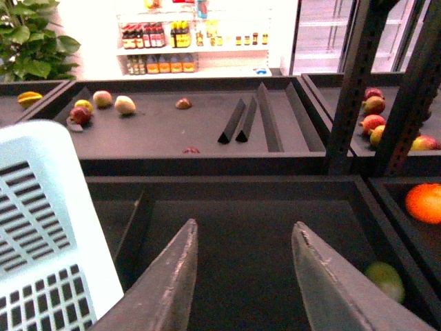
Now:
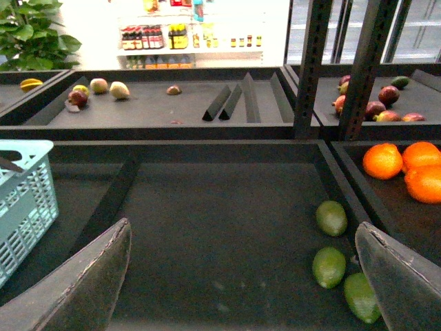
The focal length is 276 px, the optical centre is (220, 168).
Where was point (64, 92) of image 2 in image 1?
[65, 107]
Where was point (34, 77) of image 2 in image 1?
[33, 90]
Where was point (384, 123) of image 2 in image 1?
[424, 153]
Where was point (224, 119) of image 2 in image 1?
[242, 141]
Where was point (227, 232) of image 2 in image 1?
[263, 299]
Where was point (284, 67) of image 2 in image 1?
[302, 76]
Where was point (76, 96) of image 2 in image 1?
[78, 114]
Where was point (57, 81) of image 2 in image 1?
[58, 95]
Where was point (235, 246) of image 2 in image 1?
[274, 319]
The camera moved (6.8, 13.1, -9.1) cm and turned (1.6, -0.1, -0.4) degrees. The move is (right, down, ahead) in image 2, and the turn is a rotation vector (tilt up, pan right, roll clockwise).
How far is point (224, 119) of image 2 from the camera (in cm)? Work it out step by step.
Match in image 1: (242, 141)
Lens distortion: small
Without the rotation = (242, 141) rotated by (-1.6, 0.1, 0.4) degrees = (243, 149)
Disparity in y = 149 − 119 = 30 px
Pixels from centre = 149 − 168 = -19 px
Depth = (focal length × move down − pixels from centre × move ahead) / disparity = (276 × 13.1 − (-19) × (-9.1)) / 30 = (3615.6 − 172.9) / 30 = 3442.7 / 30 = 114.8 cm
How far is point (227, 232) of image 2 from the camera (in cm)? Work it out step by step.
Match in image 1: (263, 299)
Lens distortion: small
Without the rotation = (263, 299) rotated by (-1.6, 0.1, 0.4) degrees = (263, 309)
Disparity in y = 309 − 232 = 77 px
Pixels from centre = 309 − 168 = 141 px
Depth = (focal length × move down − pixels from centre × move ahead) / disparity = (276 × 13.1 − 141 × (-9.1)) / 77 = (3615.6 − (-1283.1)) / 77 = 4898.7 / 77 = 63.6 cm
